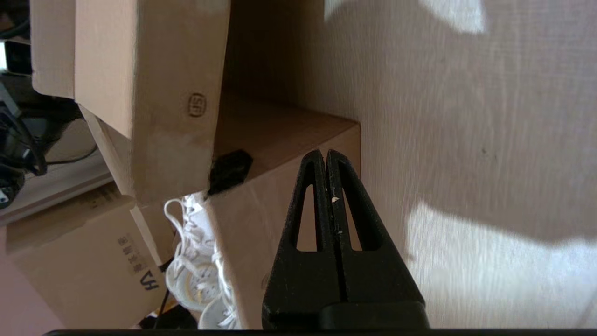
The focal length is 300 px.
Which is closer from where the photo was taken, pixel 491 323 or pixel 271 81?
pixel 491 323

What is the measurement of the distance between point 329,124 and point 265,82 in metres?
0.103

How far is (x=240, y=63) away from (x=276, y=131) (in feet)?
0.454

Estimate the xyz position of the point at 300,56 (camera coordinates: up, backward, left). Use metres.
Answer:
(0.094, -0.250, 0.000)

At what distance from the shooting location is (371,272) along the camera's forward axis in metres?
0.075

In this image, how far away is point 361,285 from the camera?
7.2 centimetres

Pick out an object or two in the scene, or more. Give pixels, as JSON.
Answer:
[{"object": "shoes", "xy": [195, 276]}]

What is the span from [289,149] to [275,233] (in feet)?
0.171

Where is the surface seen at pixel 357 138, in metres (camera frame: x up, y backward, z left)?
(0.024, -0.231, -0.044)

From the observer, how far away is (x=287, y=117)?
24.8cm

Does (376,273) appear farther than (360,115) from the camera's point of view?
No

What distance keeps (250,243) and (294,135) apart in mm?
78

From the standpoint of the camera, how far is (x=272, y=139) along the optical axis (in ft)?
0.672

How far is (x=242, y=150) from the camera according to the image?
186mm

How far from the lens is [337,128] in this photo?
222 millimetres

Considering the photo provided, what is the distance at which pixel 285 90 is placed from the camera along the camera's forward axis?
28.0 cm

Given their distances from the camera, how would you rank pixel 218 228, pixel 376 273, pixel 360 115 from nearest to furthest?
pixel 376 273 → pixel 218 228 → pixel 360 115

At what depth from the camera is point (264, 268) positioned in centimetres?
18.2
